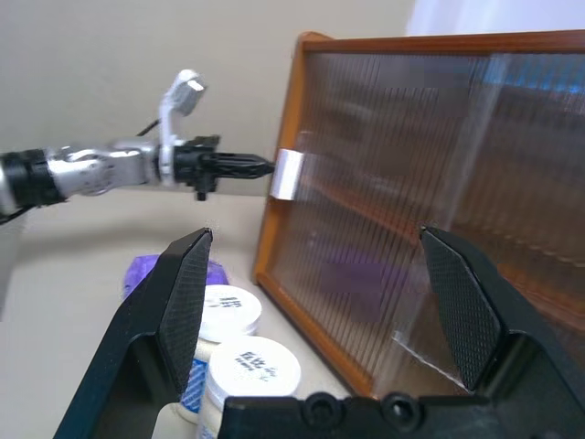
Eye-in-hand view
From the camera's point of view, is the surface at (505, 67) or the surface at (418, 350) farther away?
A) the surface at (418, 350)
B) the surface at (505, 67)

A)

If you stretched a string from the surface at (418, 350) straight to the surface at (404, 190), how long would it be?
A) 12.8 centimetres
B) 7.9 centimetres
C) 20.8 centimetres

A)

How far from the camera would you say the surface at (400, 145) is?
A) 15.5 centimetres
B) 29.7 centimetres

B)

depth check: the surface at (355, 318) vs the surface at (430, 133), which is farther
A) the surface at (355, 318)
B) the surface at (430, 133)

A)

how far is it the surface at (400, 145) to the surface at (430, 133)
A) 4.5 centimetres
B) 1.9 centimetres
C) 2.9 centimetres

C)

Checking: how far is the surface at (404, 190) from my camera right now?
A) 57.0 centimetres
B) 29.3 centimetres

B)

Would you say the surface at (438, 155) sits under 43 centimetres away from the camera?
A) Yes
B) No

A)

